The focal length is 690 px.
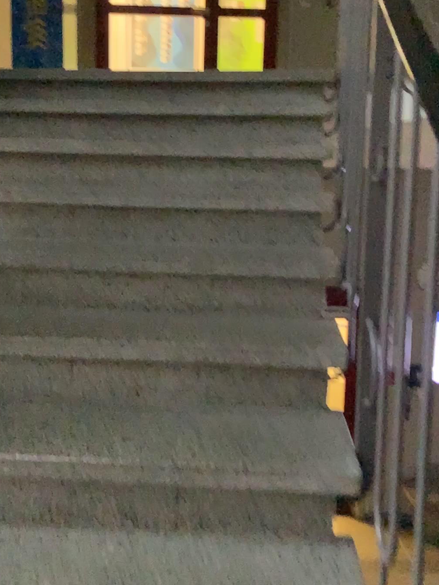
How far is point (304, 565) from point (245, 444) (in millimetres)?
269

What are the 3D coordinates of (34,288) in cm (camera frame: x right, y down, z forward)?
(-53, -1, 196)

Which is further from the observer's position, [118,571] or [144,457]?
[144,457]

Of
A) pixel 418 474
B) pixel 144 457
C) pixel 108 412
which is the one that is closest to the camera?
pixel 418 474

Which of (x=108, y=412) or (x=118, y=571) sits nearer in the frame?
(x=118, y=571)

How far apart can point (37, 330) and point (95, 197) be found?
648 millimetres

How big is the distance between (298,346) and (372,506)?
17.8 inches

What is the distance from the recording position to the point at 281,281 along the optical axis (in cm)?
194

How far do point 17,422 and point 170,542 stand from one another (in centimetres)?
45

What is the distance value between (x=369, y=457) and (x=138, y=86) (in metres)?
1.88

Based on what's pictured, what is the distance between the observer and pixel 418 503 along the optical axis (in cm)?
97

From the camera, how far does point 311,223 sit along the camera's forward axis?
2.23 metres

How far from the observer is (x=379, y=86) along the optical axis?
4.46ft

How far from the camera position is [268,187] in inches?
92.7

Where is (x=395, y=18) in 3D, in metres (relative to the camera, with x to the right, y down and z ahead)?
(0.35, -0.54, 1.36)

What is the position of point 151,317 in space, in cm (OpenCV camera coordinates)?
(-18, 7, 183)

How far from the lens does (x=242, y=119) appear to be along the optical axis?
263 centimetres

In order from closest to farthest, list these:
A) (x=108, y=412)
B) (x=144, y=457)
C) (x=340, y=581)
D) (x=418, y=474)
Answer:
(x=418, y=474), (x=340, y=581), (x=144, y=457), (x=108, y=412)

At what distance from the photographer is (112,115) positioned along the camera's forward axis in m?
2.73

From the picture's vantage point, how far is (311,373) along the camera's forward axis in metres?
1.60

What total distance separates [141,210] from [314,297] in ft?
2.41

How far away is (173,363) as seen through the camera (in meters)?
1.62
